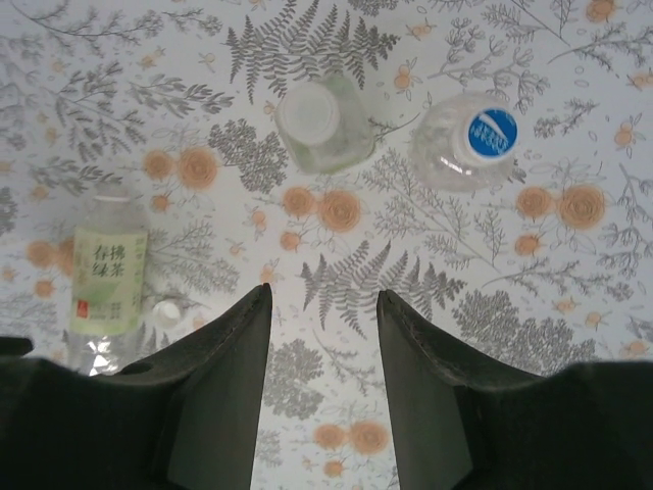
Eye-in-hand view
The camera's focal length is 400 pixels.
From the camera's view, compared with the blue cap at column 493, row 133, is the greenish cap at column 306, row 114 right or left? left
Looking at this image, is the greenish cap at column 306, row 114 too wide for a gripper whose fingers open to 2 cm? yes
